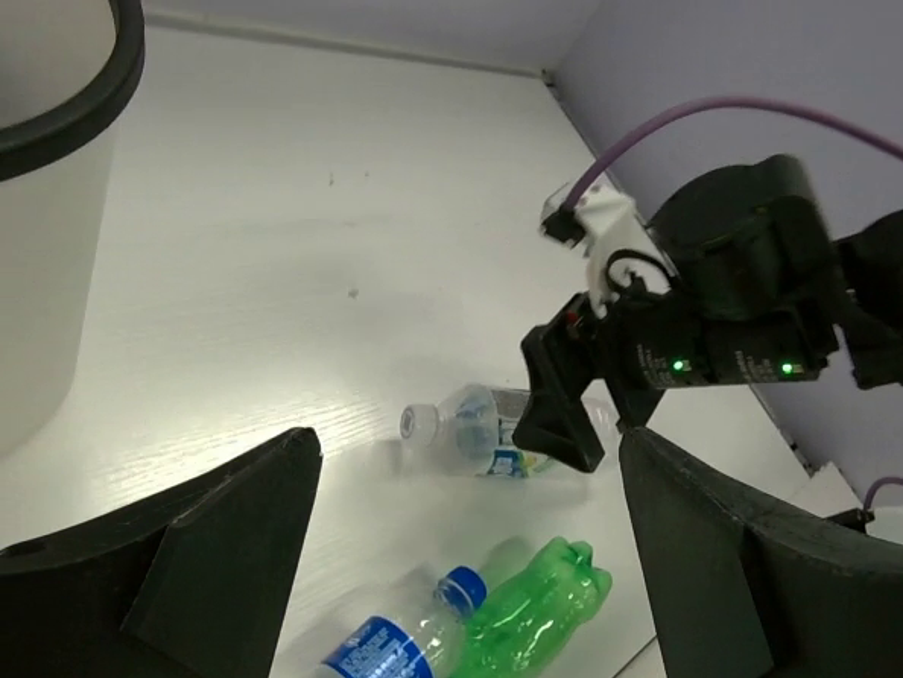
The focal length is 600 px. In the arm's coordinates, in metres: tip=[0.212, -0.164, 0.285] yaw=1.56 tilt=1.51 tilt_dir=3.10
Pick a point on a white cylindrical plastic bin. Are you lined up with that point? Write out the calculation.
White cylindrical plastic bin: pixel (72, 53)
Spot straight below the gripper: (245, 640)
Gap right in the picture ~ -0.142 m
Gap up in the picture ~ 0.156 m
Picture right, in the arm's axes = (cos(yaw), sin(yaw)) = (cos(1.56), sin(1.56)) = (0.011, 1.000)
Picture up, in the arm's axes = (-sin(yaw), cos(yaw)) = (-1.000, 0.011)
Move = gap right * picture right + gap up * picture up = -0.142 * (0.011, 1.000) + 0.156 * (-1.000, 0.011) = (-0.158, -0.140) m
Target = tip + move = (0.212, -0.164) + (-0.158, -0.140) = (0.054, -0.304) m
Length of the move = sqrt((-0.158)**2 + (-0.140)**2) = 0.211 m
Lined up (within 0.02 m)? 0.211 >= 0.02, so no
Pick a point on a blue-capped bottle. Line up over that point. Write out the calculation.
Blue-capped bottle: pixel (403, 652)
Spot straight below the gripper: (245, 640)
Gap right in the picture ~ 0.080 m
Gap up in the picture ~ -0.008 m
Picture right, in the arm's axes = (cos(yaw), sin(yaw)) = (cos(1.56), sin(1.56)) = (0.011, 1.000)
Picture up, in the arm's axes = (-sin(yaw), cos(yaw)) = (-1.000, 0.011)
Move = gap right * picture right + gap up * picture up = 0.080 * (0.011, 1.000) + (-0.008) * (-1.000, 0.011) = (0.009, 0.080) m
Target = tip + move = (0.212, -0.164) + (0.009, 0.080) = (0.221, -0.084) m
Length of the move = sqrt(0.009**2 + 0.080**2) = 0.081 m
Lined up before the move (within 0.02 m)? 0.081 >= 0.02, so no
